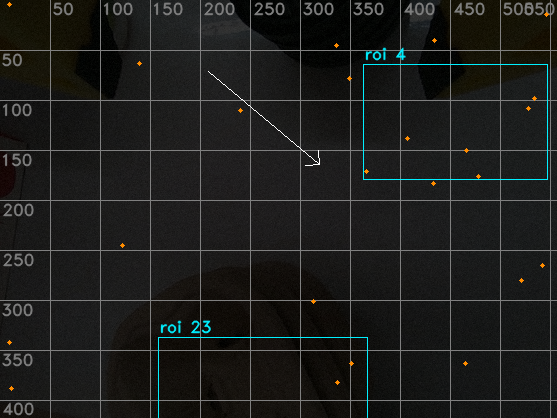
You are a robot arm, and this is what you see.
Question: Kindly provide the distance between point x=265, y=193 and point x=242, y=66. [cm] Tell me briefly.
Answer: About 9.1 centimetres apart.

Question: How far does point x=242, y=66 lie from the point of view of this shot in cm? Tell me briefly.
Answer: Maybe 24.0 centimetres.

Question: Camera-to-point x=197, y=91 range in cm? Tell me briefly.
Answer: The depth is 25.2 centimetres.

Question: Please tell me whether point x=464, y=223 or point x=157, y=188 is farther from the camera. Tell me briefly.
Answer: Probably point x=157, y=188.

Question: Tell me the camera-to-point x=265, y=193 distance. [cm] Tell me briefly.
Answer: Around 23.8 centimetres.

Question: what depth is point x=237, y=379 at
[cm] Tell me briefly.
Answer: It's about 18.0 centimetres away.

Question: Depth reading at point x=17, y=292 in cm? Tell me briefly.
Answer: 31.8 centimetres, roughly.

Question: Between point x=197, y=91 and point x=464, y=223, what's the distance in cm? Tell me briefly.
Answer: They're about 20.0 centimetres apart.

